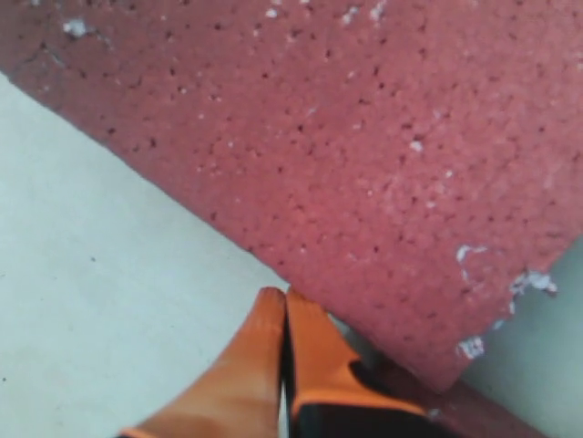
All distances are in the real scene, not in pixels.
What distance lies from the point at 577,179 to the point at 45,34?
12.4 centimetres

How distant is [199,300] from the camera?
16.2cm

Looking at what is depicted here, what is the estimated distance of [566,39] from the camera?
9.5 cm

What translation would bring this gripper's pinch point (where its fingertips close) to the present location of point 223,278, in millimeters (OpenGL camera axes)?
(-23, 4, -39)

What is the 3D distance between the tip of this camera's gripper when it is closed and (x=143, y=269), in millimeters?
68

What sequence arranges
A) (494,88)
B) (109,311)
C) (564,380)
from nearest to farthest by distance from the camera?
(494,88) → (564,380) → (109,311)

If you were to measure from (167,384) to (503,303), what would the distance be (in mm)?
121

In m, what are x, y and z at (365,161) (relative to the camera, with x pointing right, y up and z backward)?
(0.017, 0.009, -0.102)

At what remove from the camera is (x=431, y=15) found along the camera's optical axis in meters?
0.097

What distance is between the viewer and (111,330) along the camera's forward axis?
167 mm

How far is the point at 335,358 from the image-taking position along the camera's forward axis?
0.082 metres

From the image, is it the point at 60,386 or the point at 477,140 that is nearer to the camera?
the point at 477,140

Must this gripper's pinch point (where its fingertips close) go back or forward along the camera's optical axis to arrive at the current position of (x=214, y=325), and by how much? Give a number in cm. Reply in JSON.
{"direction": "forward", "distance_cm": 4.1}

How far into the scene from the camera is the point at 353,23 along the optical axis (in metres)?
0.099

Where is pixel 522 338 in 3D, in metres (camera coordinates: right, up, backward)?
(0.075, -0.045, -0.147)

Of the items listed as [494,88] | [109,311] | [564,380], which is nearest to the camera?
[494,88]

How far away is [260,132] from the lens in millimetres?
104

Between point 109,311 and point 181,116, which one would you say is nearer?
point 181,116

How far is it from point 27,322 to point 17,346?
0.011m

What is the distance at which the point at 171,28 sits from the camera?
0.102m

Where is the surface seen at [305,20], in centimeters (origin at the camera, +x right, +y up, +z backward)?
(0.4, 4.0, -9.9)

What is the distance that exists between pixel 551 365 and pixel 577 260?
0.115 ft

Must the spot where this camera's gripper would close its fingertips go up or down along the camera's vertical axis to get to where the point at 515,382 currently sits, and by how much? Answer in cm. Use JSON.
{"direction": "down", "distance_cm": 2.7}

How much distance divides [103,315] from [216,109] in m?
0.103

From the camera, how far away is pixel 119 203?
16.2cm

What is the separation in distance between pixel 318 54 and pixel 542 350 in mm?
120
